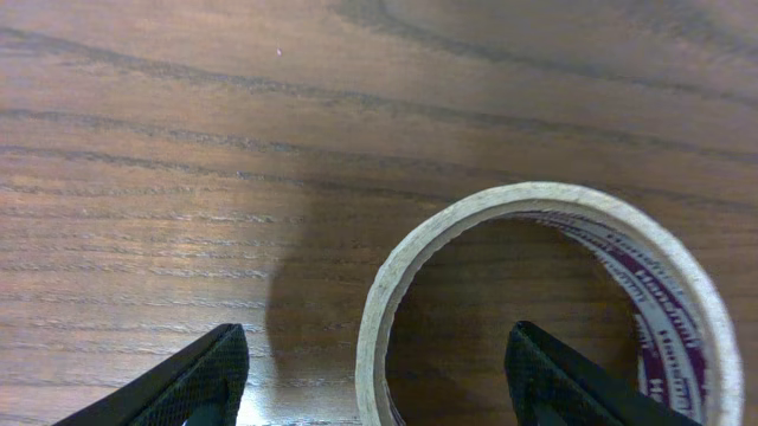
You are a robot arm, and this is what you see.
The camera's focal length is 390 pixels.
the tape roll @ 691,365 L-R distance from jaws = 79 millimetres right
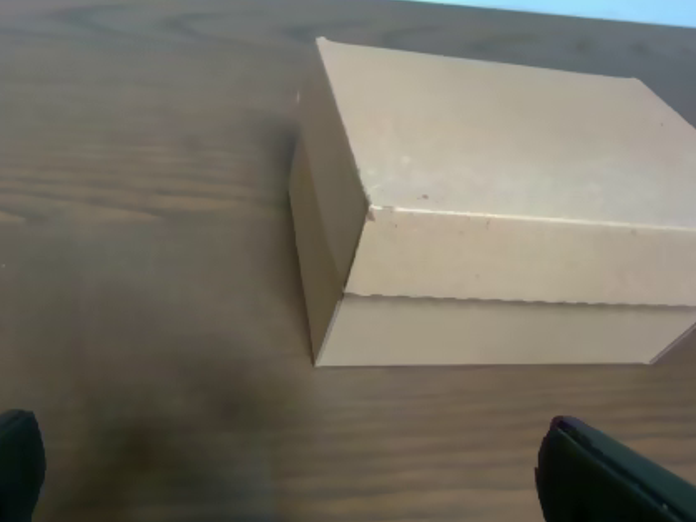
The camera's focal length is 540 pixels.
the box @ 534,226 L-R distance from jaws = 90 millimetres right
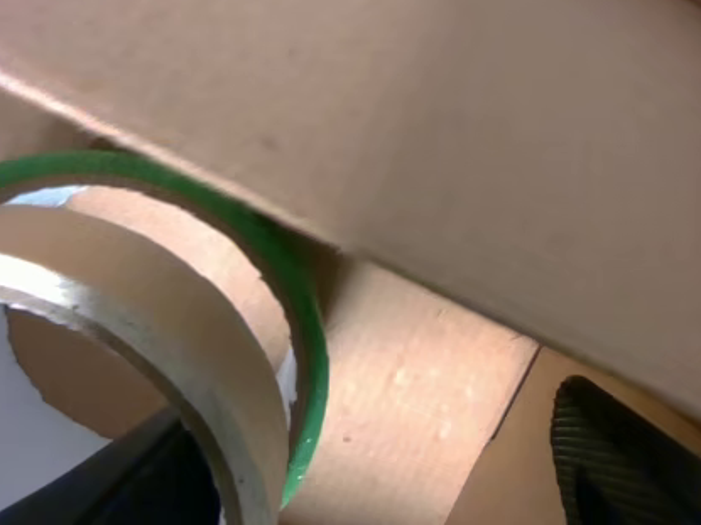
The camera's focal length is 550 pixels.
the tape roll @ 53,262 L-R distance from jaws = 44 millimetres left
